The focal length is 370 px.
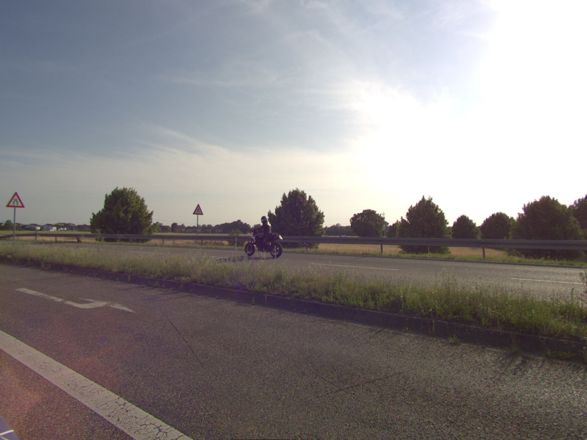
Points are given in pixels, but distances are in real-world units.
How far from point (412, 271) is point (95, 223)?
103ft

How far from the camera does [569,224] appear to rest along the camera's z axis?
3705 centimetres

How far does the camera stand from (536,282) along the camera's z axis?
9.06 metres

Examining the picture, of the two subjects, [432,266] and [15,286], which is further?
[432,266]

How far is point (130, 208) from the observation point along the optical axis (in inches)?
1368

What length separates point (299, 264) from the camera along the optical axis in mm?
13082

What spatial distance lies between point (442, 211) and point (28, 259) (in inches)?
1211

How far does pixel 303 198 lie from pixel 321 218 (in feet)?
7.35

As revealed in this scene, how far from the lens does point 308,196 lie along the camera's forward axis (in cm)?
3197

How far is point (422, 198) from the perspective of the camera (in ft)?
110

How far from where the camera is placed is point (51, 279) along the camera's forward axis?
1016 centimetres

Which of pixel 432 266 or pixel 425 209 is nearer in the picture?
pixel 432 266

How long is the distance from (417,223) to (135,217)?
26346mm

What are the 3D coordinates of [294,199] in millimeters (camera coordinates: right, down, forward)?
(68, -1743, 31510)

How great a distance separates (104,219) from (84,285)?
28.1m

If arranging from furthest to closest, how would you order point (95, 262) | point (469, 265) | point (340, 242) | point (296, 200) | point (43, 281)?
point (296, 200), point (340, 242), point (469, 265), point (95, 262), point (43, 281)

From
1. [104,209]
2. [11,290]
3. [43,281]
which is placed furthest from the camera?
[104,209]

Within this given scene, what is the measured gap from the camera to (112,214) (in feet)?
110

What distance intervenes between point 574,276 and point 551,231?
1291 inches

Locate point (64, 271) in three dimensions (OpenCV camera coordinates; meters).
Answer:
(-7.33, 1.61, 11.22)

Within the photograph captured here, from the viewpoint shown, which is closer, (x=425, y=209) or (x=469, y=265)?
(x=469, y=265)

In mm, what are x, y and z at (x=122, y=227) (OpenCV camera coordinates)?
(-16385, 747, 33941)

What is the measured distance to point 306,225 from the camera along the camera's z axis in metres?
30.5
